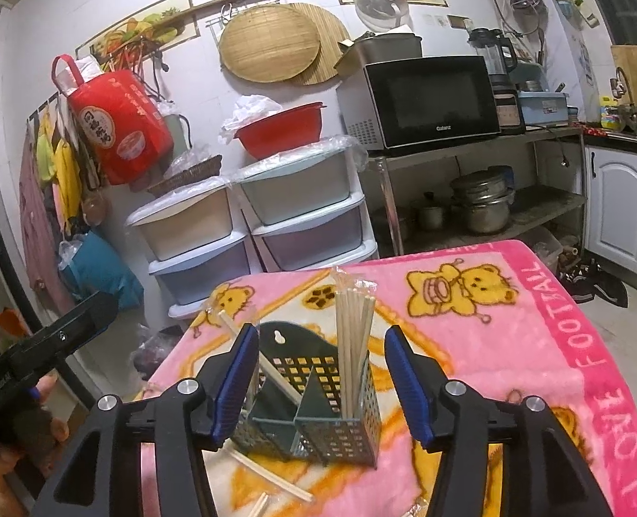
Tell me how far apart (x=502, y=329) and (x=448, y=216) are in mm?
800

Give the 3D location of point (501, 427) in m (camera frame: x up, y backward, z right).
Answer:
(-0.049, -0.060, 0.053)

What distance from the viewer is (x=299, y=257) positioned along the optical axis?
2.812 ft

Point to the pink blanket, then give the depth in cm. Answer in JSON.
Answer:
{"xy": [534, 351], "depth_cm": 29.7}

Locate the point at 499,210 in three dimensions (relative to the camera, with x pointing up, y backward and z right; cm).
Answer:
(17.2, -86.3, 64.2)

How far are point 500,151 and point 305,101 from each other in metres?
1.02

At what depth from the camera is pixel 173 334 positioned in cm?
112.4

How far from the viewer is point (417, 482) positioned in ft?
0.70

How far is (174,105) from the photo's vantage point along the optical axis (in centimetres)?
86.9

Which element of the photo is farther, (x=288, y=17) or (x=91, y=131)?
(x=288, y=17)

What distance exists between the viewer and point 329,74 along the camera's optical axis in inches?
37.04

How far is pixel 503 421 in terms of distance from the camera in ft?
0.20

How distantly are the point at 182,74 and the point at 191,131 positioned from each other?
0.25m

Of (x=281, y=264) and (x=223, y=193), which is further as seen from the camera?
(x=281, y=264)

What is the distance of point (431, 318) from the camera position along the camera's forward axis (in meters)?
0.44

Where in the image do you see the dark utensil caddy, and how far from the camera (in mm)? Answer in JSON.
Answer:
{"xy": [319, 412], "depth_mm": 270}

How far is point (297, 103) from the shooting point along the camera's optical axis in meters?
0.98

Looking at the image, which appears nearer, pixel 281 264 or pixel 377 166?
pixel 377 166

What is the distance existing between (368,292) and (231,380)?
0.17 meters
